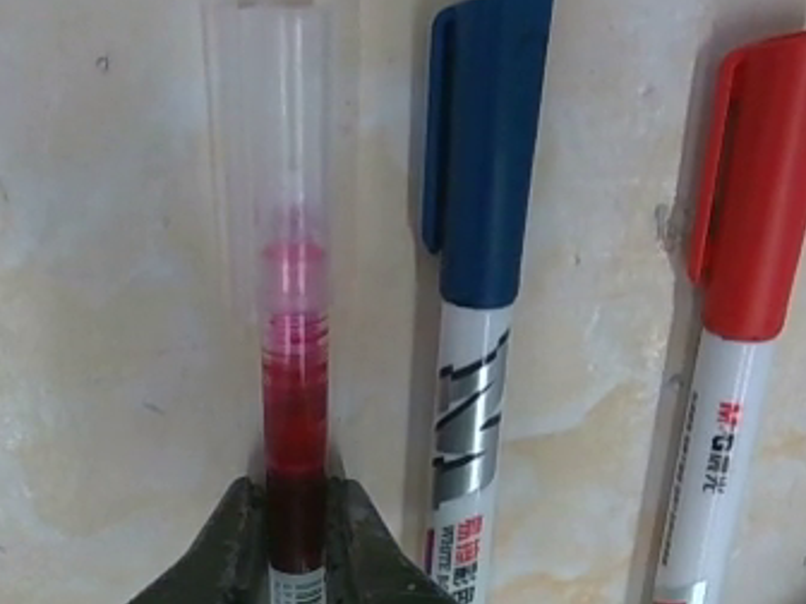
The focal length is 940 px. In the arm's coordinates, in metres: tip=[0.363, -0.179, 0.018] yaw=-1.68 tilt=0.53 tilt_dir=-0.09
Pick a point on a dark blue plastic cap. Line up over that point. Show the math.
Dark blue plastic cap: pixel (488, 37)
Going straight down, the gripper lands at: (301, 505)
Offset right in the image ≈ 0.025 m
Offset up in the image ≈ 0.069 m
Image right, in the arm's axes = (cos(yaw), sin(yaw)) = (cos(-1.68), sin(-1.68)) = (-0.109, -0.994)
Image up, in the arm's axes = (-sin(yaw), cos(yaw)) = (0.994, -0.109)
Move = offset right × image right + offset up × image up = 0.025 × (-0.109, -0.994) + 0.069 × (0.994, -0.109) = (0.066, -0.032) m
Goal = tip + move = (0.363, -0.179) + (0.066, -0.032) = (0.429, -0.211) m
Length of the move = √(0.066² + (-0.032)²) = 0.073 m
Lined up to begin with (within 0.02 m)? 0.073 ≥ 0.02, so no
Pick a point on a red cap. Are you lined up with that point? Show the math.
Red cap: pixel (776, 89)
Going straight down, the gripper lands at: (301, 505)
Offset right in the image ≈ 0.061 m
Offset up in the image ≈ 0.063 m
Image right, in the arm's axes = (cos(yaw), sin(yaw)) = (cos(-1.68), sin(-1.68)) = (-0.109, -0.994)
Image up, in the arm's axes = (-sin(yaw), cos(yaw)) = (0.994, -0.109)
Move = offset right × image right + offset up × image up = 0.061 × (-0.109, -0.994) + 0.063 × (0.994, -0.109) = (0.056, -0.068) m
Goal = tip + move = (0.363, -0.179) + (0.056, -0.068) = (0.419, -0.247) m
Length of the move = √(0.056² + (-0.068)²) = 0.088 m
Lined up (within 0.02 m)? 0.088 ≥ 0.02, so no
